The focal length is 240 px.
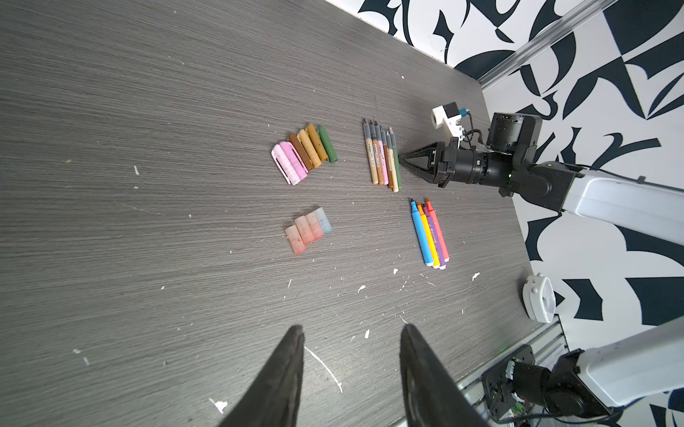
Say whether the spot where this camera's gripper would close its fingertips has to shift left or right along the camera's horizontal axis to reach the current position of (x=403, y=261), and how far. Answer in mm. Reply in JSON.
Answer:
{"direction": "right", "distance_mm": 95}

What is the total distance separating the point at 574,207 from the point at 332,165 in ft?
1.180

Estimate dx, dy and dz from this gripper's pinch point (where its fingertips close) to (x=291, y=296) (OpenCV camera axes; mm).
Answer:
(-76, 62, 217)

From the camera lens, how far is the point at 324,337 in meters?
0.320

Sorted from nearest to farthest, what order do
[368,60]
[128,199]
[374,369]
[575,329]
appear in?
1. [128,199]
2. [374,369]
3. [368,60]
4. [575,329]

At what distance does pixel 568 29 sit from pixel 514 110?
21.9 centimetres

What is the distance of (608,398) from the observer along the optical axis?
0.352 meters

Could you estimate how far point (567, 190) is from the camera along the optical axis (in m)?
0.343

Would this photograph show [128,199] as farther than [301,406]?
No

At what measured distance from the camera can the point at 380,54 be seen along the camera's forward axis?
1.795ft

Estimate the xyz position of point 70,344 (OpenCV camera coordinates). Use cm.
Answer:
(-24.0, 11.2, 20.5)

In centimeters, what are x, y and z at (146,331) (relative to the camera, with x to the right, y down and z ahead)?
(-19.8, 11.6, 23.1)

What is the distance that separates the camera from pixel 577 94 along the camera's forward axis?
654mm

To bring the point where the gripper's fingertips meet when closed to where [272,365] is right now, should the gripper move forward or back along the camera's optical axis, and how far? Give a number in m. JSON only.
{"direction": "back", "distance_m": 0.023}

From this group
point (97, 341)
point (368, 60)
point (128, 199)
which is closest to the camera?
point (97, 341)

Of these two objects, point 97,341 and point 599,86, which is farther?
point 599,86

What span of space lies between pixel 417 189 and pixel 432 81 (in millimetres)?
327

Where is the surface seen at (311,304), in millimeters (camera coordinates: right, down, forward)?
(-53, 127, 322)

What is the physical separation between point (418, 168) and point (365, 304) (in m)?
0.262

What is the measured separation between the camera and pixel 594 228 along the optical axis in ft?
2.053

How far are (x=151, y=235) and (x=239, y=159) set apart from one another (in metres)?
0.126

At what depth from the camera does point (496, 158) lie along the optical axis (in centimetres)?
42.5

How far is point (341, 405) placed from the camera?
0.310 meters

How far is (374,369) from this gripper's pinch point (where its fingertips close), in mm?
310

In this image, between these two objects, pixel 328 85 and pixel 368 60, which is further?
pixel 368 60

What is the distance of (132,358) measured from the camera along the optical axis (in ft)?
0.728

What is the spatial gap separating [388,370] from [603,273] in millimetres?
646
